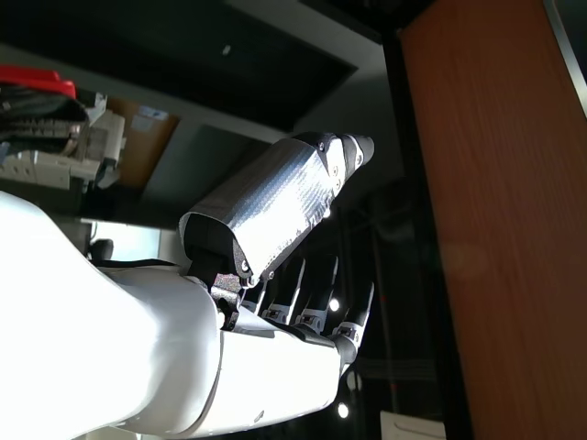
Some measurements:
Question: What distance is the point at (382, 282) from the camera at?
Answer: 4.29 m from the camera.

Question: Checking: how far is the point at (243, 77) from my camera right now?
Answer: I'd say 2.69 m.

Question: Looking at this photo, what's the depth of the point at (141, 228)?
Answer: About 5.21 m from the camera.

